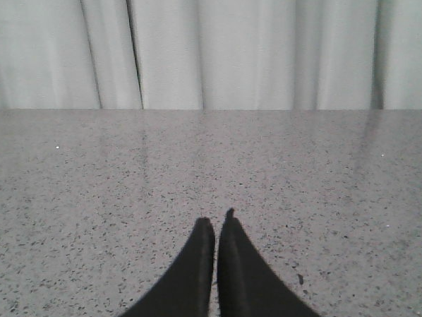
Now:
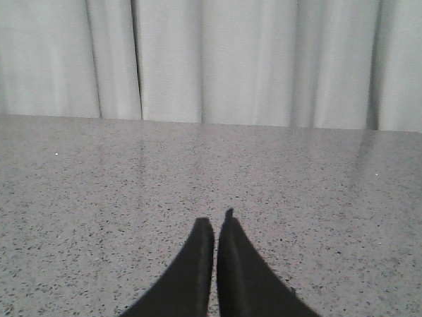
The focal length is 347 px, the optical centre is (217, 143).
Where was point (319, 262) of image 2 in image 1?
[326, 247]
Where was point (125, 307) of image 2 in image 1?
[131, 300]
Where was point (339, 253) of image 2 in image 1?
[346, 237]
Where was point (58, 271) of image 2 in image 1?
[62, 266]
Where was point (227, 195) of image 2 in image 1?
[231, 182]
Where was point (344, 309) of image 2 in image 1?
[353, 295]
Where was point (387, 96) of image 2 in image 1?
[392, 74]
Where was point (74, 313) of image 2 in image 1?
[79, 308]
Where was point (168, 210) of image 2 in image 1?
[171, 200]
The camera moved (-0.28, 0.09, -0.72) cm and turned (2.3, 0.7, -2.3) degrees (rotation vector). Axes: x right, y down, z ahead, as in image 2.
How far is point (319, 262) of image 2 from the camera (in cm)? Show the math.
In image 1: (326, 247)
Lens distortion: small
Corrected for the turn = (326, 247) rotated by (-2.3, -0.7, 2.3) degrees = (318, 266)
Parallax in y = 266 − 262 = 4 px, too small to triangulate
Depth by eye ≈ 26.9 cm
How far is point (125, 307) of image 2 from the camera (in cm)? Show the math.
In image 1: (131, 300)
Lens distortion: small
Corrected for the turn = (131, 300) rotated by (-2.3, -0.7, 2.3) degrees = (118, 314)
Parallax in x = 118 − 125 = -7 px, too small to triangulate
Depth by eye ≈ 22.2 cm
